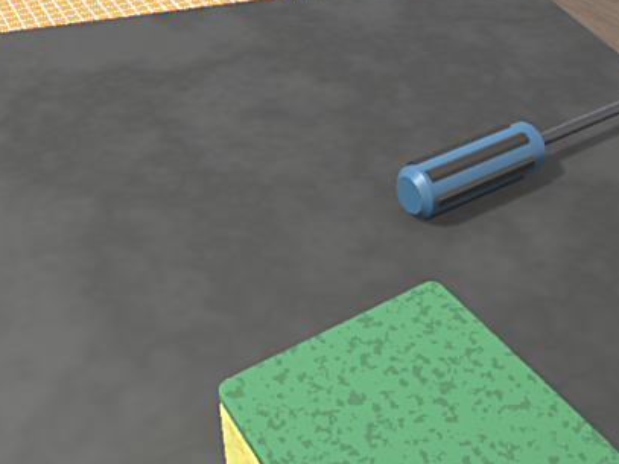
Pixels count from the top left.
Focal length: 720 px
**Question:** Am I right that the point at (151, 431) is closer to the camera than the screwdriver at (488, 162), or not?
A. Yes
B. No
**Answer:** A.

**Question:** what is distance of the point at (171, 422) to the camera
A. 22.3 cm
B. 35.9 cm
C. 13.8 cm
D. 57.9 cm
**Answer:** A.

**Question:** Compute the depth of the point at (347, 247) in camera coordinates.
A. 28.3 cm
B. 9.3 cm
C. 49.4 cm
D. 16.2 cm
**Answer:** A.

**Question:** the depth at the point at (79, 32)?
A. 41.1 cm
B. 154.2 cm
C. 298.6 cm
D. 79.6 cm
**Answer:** A.

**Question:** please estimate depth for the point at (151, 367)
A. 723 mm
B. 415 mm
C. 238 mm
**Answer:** C.

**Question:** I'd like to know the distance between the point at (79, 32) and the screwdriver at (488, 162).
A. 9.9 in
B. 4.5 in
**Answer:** A.

